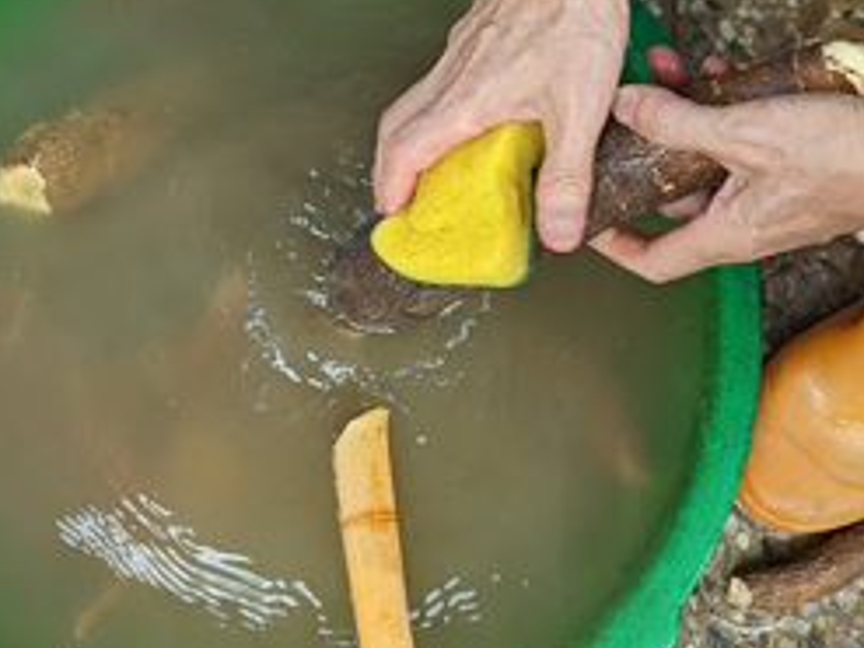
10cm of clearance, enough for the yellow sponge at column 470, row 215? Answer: Yes
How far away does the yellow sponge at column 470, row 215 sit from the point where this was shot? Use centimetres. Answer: The yellow sponge at column 470, row 215 sits about 85.6cm away.
